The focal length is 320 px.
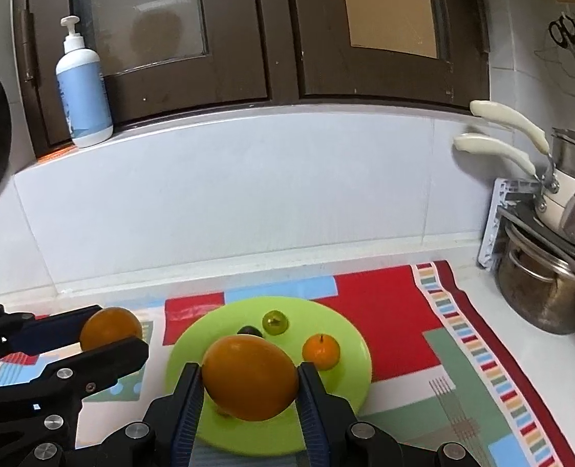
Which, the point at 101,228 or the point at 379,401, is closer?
the point at 379,401

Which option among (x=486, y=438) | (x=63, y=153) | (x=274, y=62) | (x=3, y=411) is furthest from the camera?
(x=274, y=62)

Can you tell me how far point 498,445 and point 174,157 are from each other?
0.484m

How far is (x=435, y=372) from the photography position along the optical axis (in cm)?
30.5

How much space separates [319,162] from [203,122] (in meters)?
0.152

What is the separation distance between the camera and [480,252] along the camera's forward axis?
47.7 centimetres

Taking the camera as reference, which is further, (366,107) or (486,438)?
(366,107)

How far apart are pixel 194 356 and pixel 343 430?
0.957 feet

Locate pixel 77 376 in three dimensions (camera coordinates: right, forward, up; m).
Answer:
(-0.079, 0.090, -0.052)

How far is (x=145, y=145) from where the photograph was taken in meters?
0.347

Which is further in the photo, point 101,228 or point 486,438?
point 101,228

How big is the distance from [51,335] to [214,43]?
1.317 feet

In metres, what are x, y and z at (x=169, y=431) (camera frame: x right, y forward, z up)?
(-0.031, 0.068, -0.053)

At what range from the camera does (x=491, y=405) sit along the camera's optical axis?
253 millimetres

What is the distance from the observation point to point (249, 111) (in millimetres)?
390

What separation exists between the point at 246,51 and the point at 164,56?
0.374ft

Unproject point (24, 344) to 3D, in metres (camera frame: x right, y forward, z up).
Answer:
(-0.131, 0.109, -0.050)

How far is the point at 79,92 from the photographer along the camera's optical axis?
0.302 m

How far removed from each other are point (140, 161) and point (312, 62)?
269 millimetres

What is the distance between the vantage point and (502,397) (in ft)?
0.849

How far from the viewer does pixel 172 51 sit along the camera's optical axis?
1.225 ft

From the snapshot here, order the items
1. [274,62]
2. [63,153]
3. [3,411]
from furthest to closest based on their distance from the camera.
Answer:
[274,62], [63,153], [3,411]

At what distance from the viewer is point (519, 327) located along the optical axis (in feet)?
1.167
